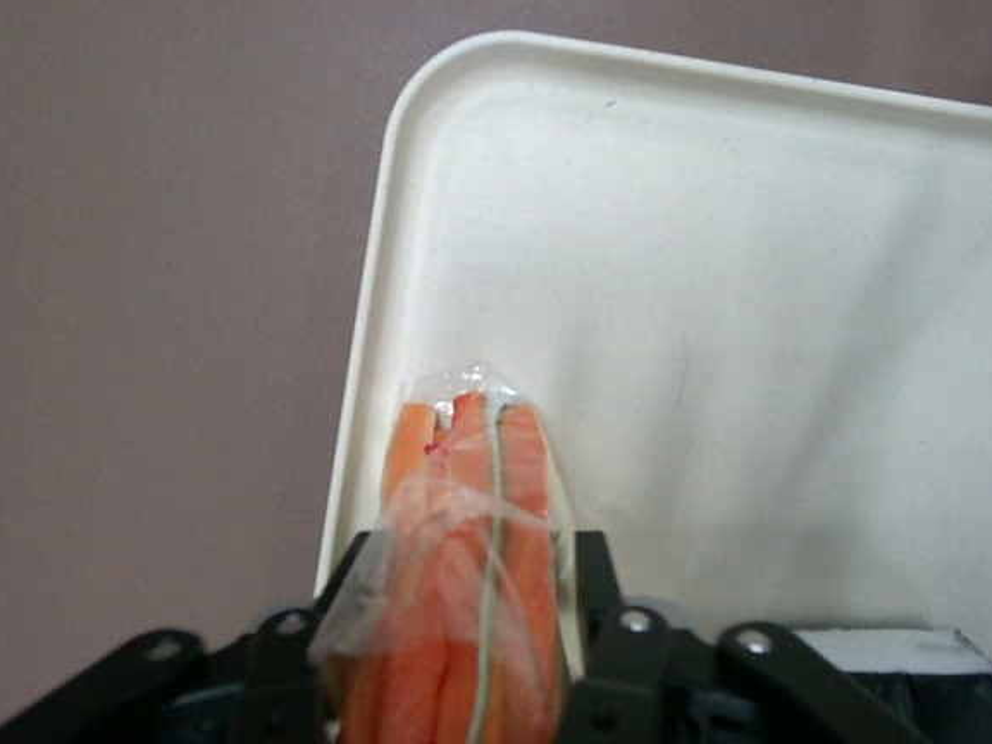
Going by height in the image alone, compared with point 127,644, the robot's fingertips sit higher.
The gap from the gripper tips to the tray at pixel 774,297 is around 11 cm.
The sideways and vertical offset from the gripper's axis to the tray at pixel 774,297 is 8 cm to the right and 6 cm up.
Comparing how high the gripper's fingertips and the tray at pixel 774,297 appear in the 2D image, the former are lower.
